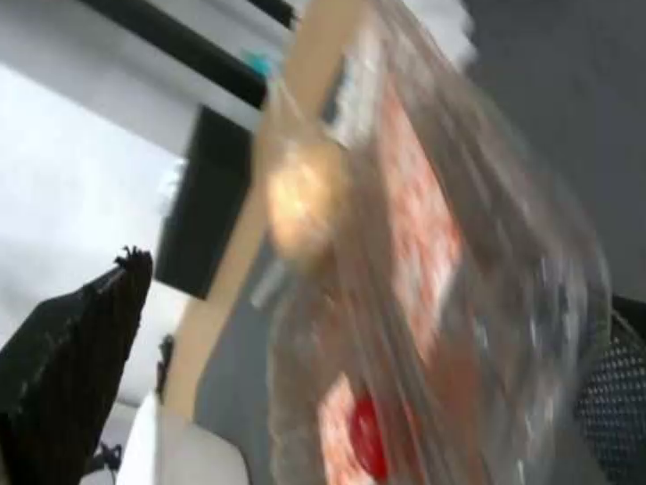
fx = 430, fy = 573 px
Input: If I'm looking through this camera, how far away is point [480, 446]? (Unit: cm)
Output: around 18.5 cm
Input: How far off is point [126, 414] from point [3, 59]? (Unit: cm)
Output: around 62.5 cm
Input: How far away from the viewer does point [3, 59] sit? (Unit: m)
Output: around 0.633 m
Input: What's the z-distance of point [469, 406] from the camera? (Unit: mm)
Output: around 195 mm
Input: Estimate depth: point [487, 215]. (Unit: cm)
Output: around 22.3 cm
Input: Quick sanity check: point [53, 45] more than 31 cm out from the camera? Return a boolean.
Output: true
